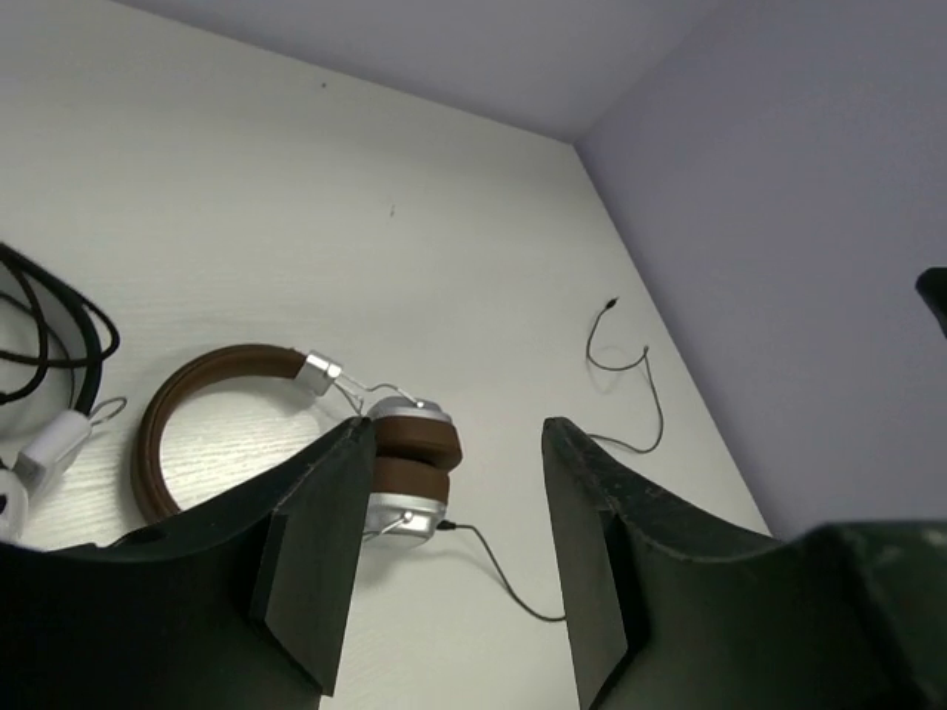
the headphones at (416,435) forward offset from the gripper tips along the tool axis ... 128 mm
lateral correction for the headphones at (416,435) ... left
